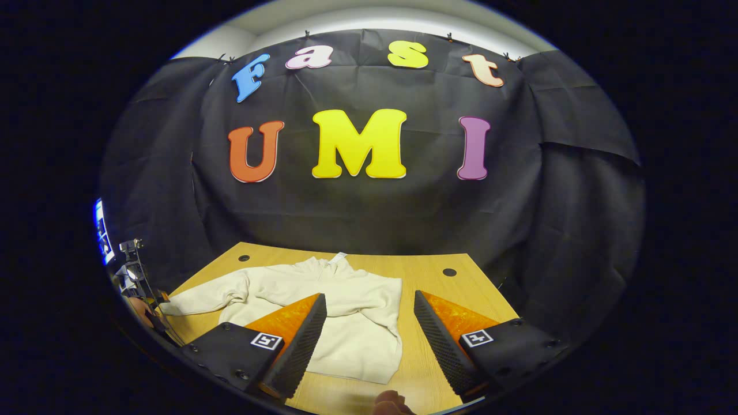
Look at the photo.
> The point at column 488, row 180 is it farther from camera than the pale wooden tabletop located at column 467, row 289? Write 1 for yes and 0 for no.
1
> How far from the camera would you say the point at column 324, row 154 is? A rough figure will do. Spell it out.
Sixty-seven centimetres
> Tell me the distance between the point at column 324, row 154 and the pale wooden tabletop located at column 467, row 289. A rough figure will do. Spell it out.
Seventy-six centimetres
> does the point at column 219, row 234 exceed 140 centimetres in distance from the camera
Write 1 for yes and 0 for no.
0
> At what distance from the camera does the point at column 433, row 328 appear? A rough figure will do. Spell it out.
Nine centimetres
> In the actual world, the point at column 250, row 157 is how far from the point at column 488, row 180? A rough figure will do. Spell it out.
One hundred five centimetres
